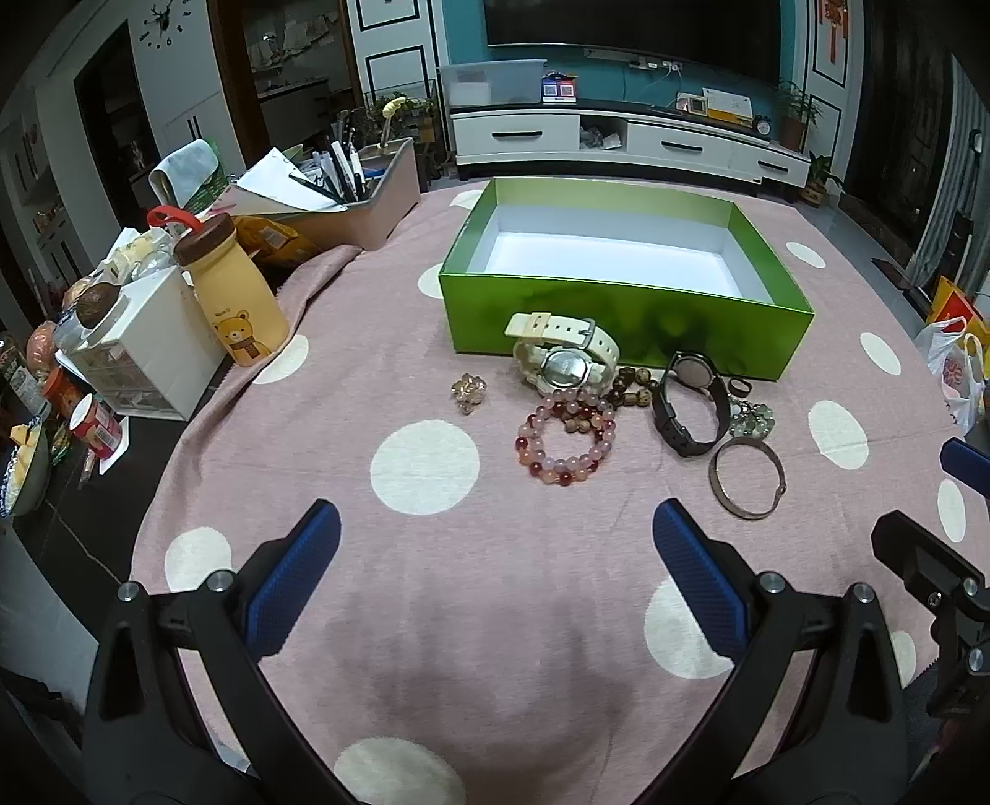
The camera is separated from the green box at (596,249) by 15 inches.
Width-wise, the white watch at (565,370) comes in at 3 inches.
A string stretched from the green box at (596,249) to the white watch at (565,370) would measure 8 inches.
